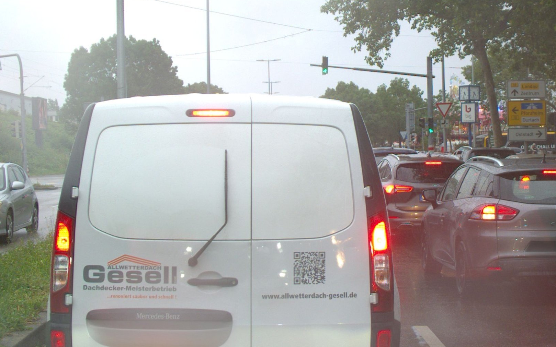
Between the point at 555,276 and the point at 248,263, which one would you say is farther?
the point at 555,276

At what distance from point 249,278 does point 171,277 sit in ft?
1.19

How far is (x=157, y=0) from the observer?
18.3ft

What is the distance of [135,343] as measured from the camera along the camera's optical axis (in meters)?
5.47

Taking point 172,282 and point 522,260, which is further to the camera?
point 522,260

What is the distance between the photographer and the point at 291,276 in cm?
550

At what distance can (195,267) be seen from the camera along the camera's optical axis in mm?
5468

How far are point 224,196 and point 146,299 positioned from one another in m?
0.60

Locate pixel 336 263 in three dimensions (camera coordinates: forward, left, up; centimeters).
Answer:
(550, -27, -42)

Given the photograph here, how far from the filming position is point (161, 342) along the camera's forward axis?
5.48 m

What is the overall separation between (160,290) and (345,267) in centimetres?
87

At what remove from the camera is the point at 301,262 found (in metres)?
5.50

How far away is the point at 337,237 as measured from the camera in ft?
18.0

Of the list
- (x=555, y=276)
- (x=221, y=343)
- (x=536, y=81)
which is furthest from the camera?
(x=536, y=81)

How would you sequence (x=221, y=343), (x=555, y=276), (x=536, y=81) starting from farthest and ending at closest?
(x=536, y=81) → (x=555, y=276) → (x=221, y=343)

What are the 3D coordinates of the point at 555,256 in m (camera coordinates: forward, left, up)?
(11.21, -2.65, -0.79)

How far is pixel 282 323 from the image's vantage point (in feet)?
18.0

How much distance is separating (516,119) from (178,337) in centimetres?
3899

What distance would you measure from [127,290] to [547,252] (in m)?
6.71

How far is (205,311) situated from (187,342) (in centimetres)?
17

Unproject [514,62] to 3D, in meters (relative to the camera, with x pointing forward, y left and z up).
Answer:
(43.43, -8.77, 4.06)

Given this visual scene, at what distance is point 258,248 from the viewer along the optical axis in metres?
5.49

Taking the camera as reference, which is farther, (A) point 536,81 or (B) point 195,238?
(A) point 536,81
